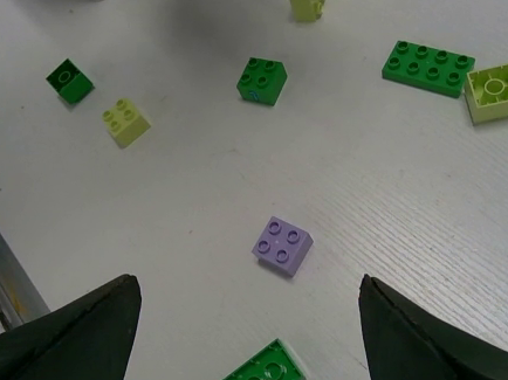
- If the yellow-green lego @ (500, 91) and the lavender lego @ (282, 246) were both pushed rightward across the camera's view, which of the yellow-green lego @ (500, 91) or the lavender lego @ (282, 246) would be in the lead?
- the yellow-green lego
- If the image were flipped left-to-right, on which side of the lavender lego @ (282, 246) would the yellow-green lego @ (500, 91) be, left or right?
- left
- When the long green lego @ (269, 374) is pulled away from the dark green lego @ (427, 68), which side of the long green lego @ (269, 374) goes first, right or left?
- left
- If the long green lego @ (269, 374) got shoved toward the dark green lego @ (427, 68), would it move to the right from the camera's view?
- yes
